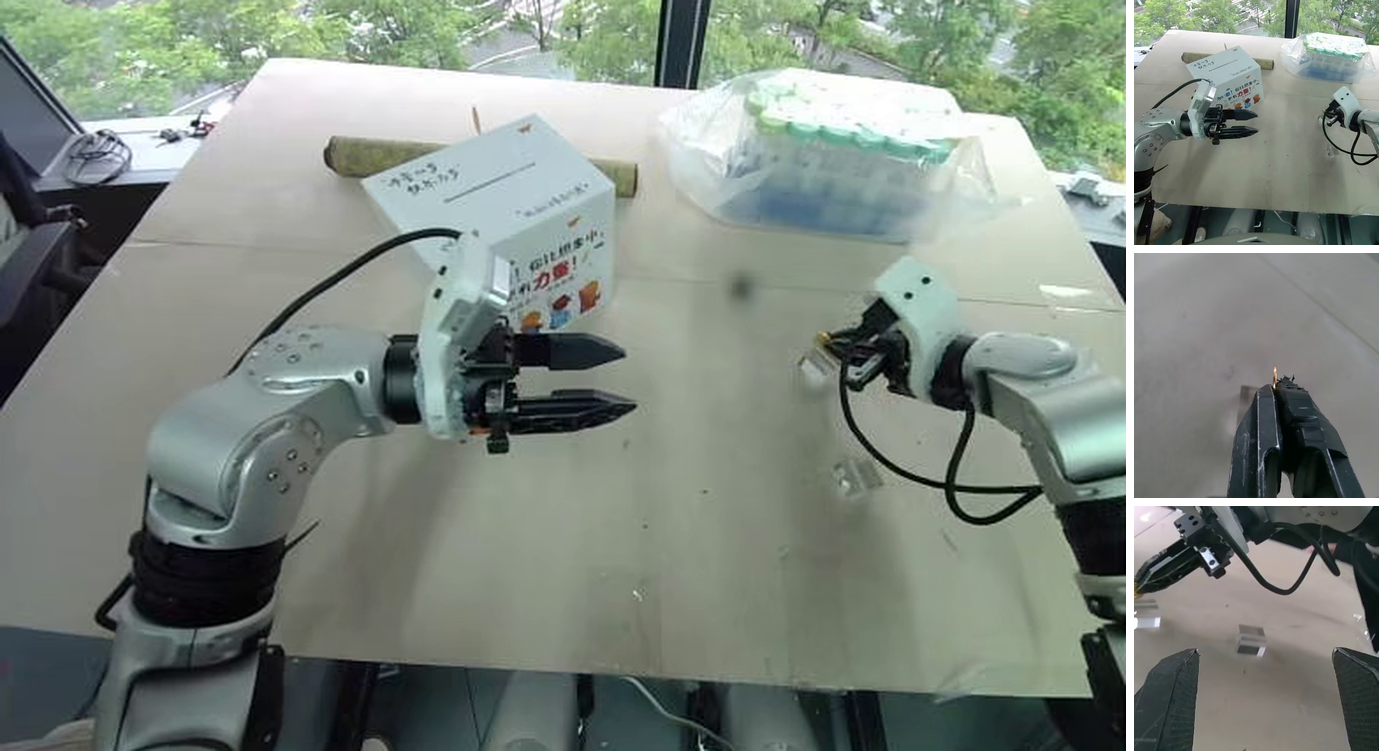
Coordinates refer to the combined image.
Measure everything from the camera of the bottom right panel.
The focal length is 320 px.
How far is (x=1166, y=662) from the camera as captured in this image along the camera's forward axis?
3.24 inches

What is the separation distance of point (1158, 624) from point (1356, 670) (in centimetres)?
28.2

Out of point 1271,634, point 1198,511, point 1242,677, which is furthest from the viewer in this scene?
point 1271,634

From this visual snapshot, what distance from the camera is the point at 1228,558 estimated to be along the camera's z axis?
29.6 cm

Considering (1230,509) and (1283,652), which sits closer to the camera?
(1230,509)

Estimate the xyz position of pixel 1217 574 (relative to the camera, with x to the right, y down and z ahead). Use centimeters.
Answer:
(-3.4, -4.7, 28.1)

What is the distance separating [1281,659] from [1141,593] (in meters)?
0.161

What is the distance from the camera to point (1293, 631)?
39.7cm

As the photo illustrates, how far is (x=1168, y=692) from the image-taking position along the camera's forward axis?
2.71 inches

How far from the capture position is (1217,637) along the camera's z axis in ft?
1.140

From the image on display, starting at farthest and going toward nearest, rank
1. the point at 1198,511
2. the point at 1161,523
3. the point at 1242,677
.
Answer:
the point at 1161,523 → the point at 1242,677 → the point at 1198,511

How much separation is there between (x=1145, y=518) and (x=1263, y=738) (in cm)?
49.4

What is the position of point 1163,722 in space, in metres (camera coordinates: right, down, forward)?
(-0.018, 0.019, 0.062)

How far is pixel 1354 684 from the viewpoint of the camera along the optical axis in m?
0.087

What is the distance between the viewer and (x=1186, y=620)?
357 mm

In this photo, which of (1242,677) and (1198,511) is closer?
(1198,511)

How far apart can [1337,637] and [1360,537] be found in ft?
0.444

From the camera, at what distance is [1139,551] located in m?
0.474

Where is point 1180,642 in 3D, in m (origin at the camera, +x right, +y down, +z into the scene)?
(-0.078, 0.014, 0.326)

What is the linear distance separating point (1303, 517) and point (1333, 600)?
0.733 ft

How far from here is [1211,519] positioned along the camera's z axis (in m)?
0.249

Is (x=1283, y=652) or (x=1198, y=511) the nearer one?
(x=1198, y=511)

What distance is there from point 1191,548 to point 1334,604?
10.46 inches
